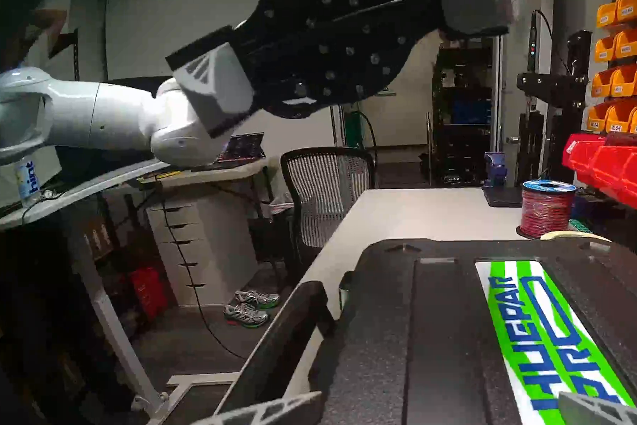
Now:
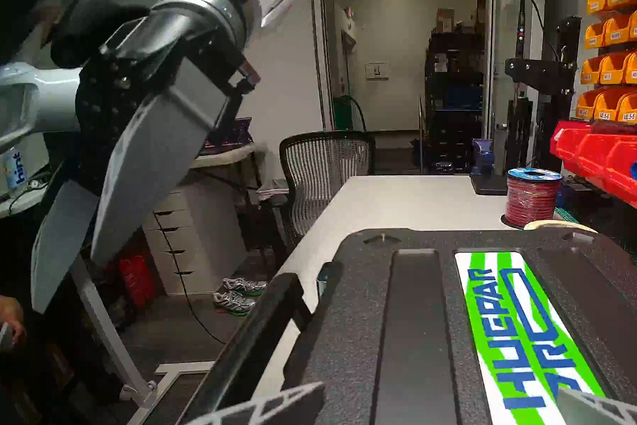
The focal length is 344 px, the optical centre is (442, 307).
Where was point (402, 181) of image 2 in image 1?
[416, 194]
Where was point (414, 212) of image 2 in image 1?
[430, 224]
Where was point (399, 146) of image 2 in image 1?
[407, 160]
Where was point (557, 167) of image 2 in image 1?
[570, 179]
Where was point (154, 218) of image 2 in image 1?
[168, 231]
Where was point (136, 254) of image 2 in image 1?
[149, 266]
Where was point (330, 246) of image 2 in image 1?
[349, 258]
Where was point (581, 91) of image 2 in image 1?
[592, 104]
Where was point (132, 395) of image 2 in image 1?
[144, 406]
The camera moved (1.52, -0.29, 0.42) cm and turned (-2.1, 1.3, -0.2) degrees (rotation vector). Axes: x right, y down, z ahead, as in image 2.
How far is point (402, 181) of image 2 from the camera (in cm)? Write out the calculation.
Same point in image 1: (416, 194)
Lens distortion: small
Without the rotation = (416, 194) rotated by (2.1, -1.3, 0.2) degrees = (408, 180)
Disparity in x = 408 − 402 = 6 px, too small to triangulate
Depth ≈ 89.0 cm
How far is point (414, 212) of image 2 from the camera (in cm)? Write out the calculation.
Same point in image 1: (430, 224)
Lens distortion: small
Without the rotation = (430, 224) rotated by (2.1, -1.3, 0.2) degrees = (422, 210)
Disparity in x = 422 − 414 = 8 px, too small to triangulate
Depth ≈ 65.5 cm
